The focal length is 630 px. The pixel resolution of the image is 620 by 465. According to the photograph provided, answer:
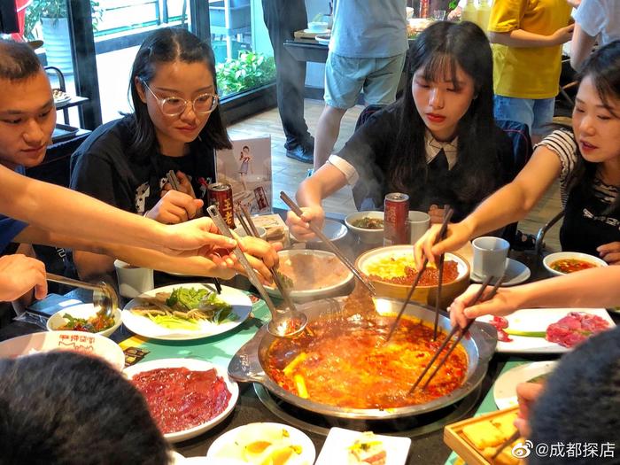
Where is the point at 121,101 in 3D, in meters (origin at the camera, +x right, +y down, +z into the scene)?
(-1.74, -1.21, 5.81)

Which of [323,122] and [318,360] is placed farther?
[323,122]

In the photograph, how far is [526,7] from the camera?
3986mm

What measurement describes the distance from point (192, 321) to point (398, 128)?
135 cm

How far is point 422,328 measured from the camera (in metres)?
1.70

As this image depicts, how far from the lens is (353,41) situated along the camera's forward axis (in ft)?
15.9

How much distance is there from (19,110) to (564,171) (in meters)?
1.90

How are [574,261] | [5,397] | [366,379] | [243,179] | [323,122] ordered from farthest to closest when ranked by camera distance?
[323,122], [243,179], [574,261], [366,379], [5,397]

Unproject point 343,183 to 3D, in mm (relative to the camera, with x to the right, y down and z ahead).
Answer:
(142, -209, 2697)

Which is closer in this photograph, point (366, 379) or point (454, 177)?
point (366, 379)

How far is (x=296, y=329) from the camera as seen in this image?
5.43ft

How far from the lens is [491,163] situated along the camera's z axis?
2.61 m

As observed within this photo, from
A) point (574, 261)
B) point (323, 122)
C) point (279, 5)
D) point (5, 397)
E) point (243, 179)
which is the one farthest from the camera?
point (279, 5)

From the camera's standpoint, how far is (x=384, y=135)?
271 cm

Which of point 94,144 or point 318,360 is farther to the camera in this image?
point 94,144

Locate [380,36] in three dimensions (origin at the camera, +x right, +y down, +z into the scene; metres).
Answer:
(0.54, -1.50, 4.84)

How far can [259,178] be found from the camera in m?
2.45

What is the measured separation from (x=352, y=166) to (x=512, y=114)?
2.13 meters

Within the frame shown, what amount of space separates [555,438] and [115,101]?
5751mm

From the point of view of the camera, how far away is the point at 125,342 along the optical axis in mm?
1675

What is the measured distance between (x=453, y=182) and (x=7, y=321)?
1774 millimetres

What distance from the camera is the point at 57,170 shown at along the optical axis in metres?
3.77

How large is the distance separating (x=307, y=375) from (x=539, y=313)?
67cm
